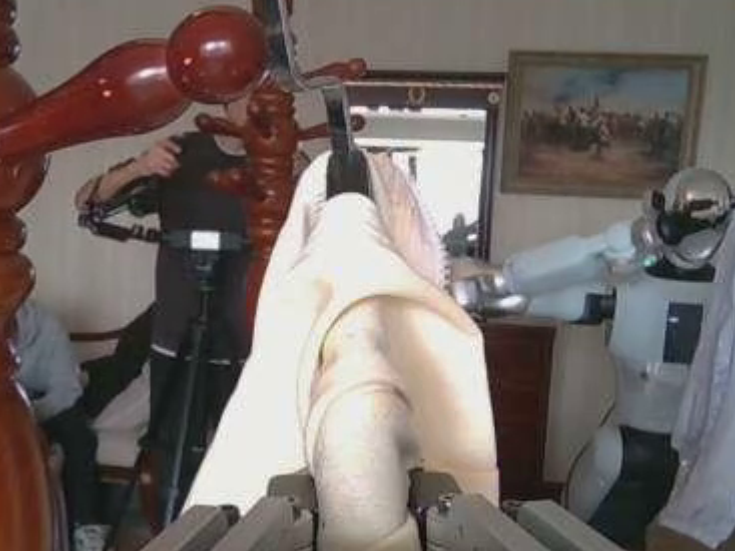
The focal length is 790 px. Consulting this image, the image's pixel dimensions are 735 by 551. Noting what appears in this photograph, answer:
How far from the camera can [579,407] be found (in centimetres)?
364.1

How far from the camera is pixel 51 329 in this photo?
2864 millimetres

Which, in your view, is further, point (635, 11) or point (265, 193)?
point (635, 11)

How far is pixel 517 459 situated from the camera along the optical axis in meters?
3.188

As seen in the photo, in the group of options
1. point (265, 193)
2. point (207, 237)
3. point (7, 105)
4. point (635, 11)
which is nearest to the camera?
point (7, 105)

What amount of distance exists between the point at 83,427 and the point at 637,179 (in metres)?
2.529

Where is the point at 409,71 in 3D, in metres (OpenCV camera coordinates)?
(0.176, -0.882, 3.473)

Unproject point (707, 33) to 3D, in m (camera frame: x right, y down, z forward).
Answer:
(1.431, -1.020, 3.461)

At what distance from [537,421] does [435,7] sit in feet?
6.004

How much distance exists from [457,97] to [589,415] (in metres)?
1.553

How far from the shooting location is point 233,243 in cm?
202.1

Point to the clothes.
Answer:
(361, 339)

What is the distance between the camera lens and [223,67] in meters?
0.245

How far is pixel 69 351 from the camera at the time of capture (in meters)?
2.907

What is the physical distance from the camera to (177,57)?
0.246 meters

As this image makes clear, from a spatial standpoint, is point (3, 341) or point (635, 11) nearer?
point (3, 341)

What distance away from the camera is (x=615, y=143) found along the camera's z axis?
350.6 centimetres

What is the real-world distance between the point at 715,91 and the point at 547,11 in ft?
2.593
